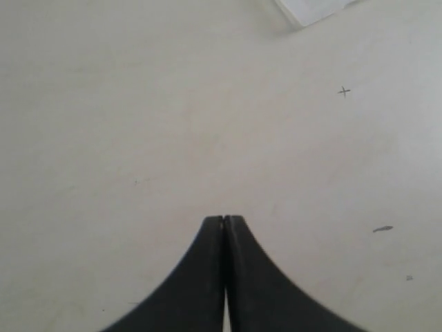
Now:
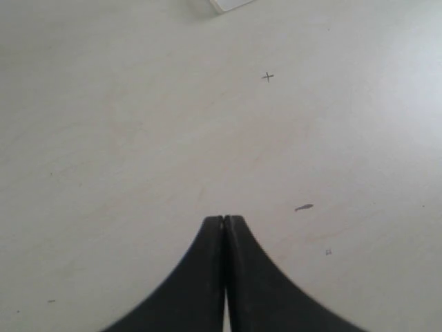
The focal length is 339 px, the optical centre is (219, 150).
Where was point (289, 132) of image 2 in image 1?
[367, 149]
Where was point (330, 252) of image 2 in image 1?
[411, 278]
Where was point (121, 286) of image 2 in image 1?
hidden
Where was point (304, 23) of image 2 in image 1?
[385, 38]
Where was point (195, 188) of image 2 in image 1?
[269, 201]
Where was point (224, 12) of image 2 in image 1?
[302, 27]
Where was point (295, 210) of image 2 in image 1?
[373, 231]
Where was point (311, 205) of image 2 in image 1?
[391, 227]
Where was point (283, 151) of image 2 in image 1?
[360, 168]
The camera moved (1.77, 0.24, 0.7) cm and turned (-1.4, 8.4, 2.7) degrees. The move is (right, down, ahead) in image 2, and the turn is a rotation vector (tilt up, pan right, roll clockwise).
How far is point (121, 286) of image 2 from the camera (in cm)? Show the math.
In image 1: hidden, so can't triangulate
Depth by eye ≈ 20.0 cm
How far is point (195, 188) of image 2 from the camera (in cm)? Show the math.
In image 1: (269, 201)
Lens distortion: small
Without the rotation = (269, 201) rotated by (1.4, -8.4, -2.7) degrees = (221, 191)
Parallax in x = 221 - 195 = 26 px
Pixels from centre = 221 - 219 = 2 px
Depth = (focal length * move right - pixels from centre * move ahead) / parallax = (339 * 1.77 - 2 * 0.7) / 26 = (600.03 - 1.4) / 26 = 598.63 / 26 = 23.0 cm
